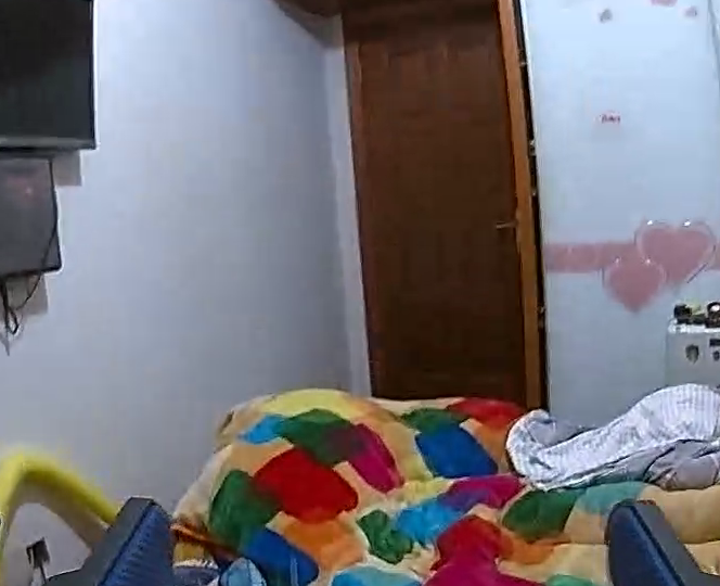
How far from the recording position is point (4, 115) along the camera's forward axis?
56.34 inches

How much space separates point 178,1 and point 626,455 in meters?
2.055

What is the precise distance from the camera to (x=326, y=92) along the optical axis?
3303 mm

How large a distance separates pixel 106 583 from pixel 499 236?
119.80 inches

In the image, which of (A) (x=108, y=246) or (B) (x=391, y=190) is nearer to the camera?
(A) (x=108, y=246)

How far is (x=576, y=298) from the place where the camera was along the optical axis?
7.762 ft

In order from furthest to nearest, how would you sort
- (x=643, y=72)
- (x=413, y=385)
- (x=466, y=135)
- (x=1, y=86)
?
(x=413, y=385)
(x=466, y=135)
(x=643, y=72)
(x=1, y=86)

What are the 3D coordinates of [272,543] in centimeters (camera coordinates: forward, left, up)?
(97.8, 13.7, -38.3)

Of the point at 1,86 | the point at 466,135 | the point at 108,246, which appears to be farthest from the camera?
the point at 466,135

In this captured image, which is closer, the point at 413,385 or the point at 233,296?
the point at 233,296

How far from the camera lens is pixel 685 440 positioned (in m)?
1.037

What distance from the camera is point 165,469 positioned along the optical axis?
2051mm

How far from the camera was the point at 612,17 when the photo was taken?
7.138ft

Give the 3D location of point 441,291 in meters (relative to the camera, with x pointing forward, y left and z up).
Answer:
(3.202, -0.391, 0.009)

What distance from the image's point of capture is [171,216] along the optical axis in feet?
7.116

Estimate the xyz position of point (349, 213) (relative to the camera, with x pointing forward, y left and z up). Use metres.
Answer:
(3.348, 0.053, 0.399)

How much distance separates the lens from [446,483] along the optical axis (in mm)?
1238

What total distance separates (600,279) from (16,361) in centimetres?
191.9

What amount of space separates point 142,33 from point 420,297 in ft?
5.984

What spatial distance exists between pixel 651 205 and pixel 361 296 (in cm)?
158.8

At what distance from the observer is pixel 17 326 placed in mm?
1552

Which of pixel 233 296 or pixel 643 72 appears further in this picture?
pixel 233 296

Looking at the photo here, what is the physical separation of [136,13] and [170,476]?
1.519 meters
